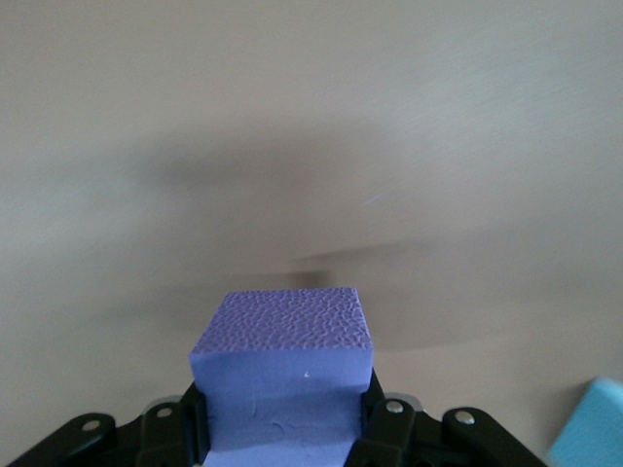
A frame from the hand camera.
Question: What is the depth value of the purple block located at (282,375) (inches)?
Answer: Roughly 4.8 inches.

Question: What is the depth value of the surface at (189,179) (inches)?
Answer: Roughly 8.2 inches.

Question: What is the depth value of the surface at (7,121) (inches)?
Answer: Roughly 8.1 inches.

